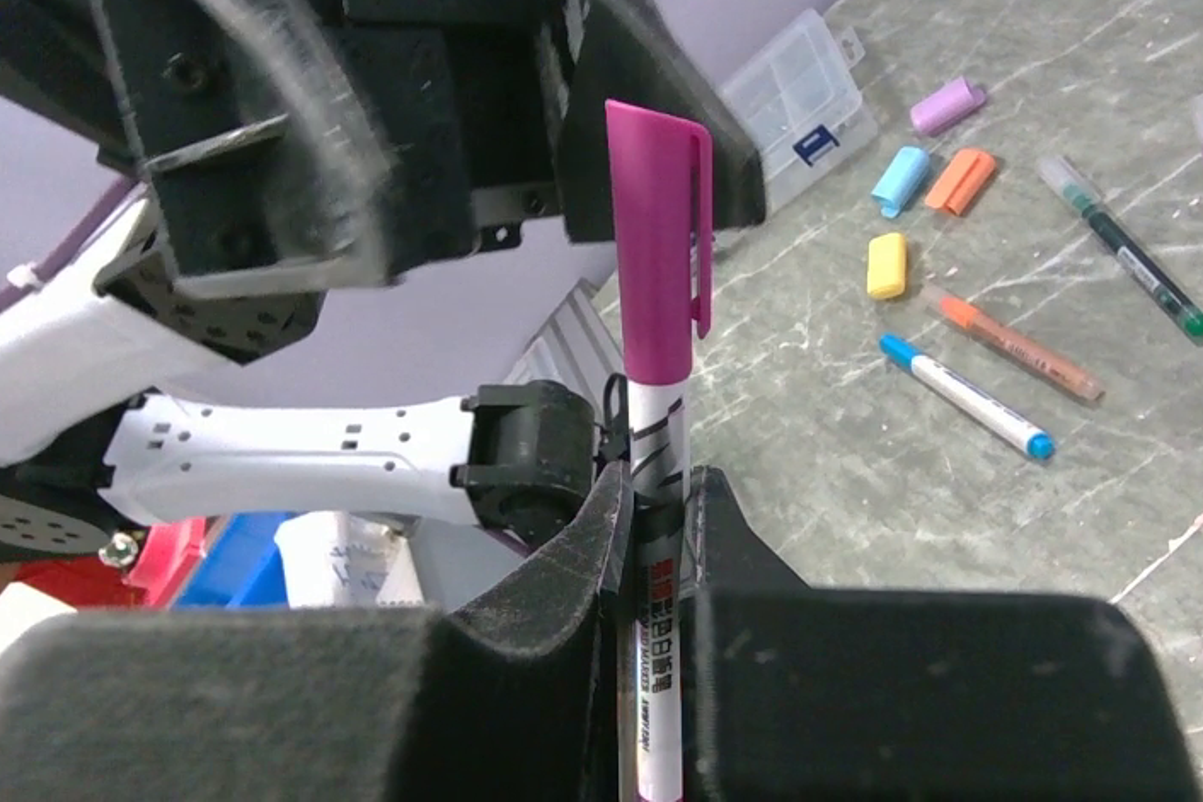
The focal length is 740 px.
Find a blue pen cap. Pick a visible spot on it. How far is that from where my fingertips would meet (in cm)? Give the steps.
Where the fingertips would meet: at (674, 483), depth ≈ 14.9 cm
Blue pen cap: at (909, 171), depth ≈ 47.3 cm
Ahead = object depth − fingertip depth = 47.3 − 14.9 = 32.4 cm
Right of the fingertips ≈ 13.8 cm
Down from the fingertips ≈ -15.9 cm
Distance = √(ahead² + right² + down²) = √(32.4² + 13.8² + (-15.9)²) = 38.6 cm
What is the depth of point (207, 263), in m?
0.135
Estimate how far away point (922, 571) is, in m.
0.375
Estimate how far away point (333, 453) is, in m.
0.405
